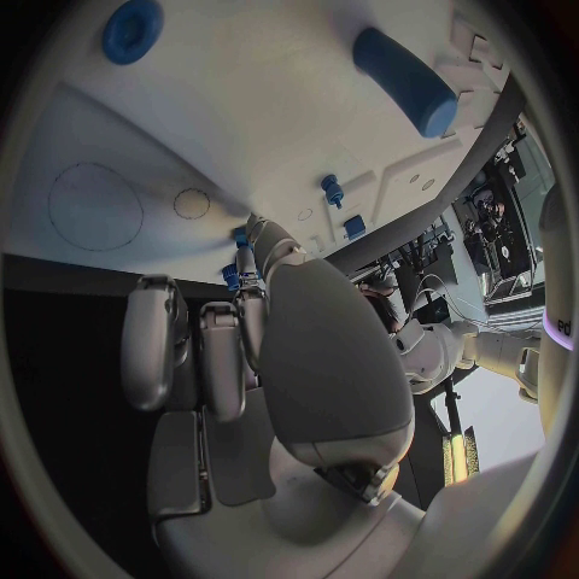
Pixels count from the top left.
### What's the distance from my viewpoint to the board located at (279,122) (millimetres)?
56

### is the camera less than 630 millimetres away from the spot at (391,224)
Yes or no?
Yes

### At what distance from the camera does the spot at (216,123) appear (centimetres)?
4.6

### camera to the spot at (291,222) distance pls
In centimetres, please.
15.5

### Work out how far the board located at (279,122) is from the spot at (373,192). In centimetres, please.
12.8

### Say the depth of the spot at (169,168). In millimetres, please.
61

